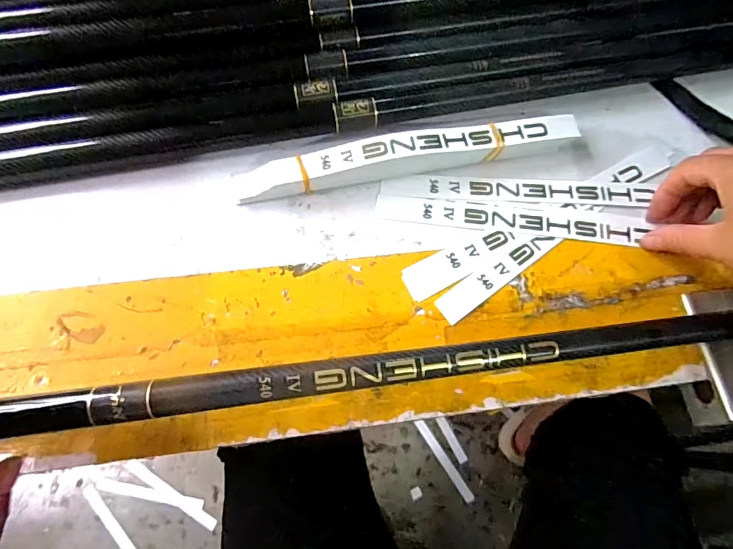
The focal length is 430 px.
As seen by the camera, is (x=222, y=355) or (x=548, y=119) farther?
(x=548, y=119)

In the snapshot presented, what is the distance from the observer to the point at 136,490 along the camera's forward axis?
88.8cm

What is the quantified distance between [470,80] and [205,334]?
10.64 inches

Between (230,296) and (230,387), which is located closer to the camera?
(230,387)

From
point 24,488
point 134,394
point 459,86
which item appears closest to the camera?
point 134,394

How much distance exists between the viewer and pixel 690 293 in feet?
0.964

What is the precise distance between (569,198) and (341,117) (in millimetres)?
180

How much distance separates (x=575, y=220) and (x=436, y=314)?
12.7cm

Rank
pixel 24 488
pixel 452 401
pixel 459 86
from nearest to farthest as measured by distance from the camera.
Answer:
pixel 452 401, pixel 459 86, pixel 24 488

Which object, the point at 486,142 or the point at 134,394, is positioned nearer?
the point at 134,394

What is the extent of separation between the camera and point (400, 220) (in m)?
0.312

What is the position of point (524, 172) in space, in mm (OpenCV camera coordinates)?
(120, -78, 327)

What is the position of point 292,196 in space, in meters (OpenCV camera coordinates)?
(-0.054, -0.057, 0.315)

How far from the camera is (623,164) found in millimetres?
331

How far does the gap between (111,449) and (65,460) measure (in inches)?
1.08

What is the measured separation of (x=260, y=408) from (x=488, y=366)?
0.139m

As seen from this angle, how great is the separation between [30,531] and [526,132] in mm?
1137

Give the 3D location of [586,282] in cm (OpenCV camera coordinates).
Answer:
(15.3, 0.6, 29.9)

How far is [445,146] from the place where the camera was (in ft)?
1.006

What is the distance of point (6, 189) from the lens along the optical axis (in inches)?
12.08

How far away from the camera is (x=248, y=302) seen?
289 mm

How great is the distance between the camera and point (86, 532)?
2.812 feet

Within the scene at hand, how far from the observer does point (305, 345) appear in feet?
0.919
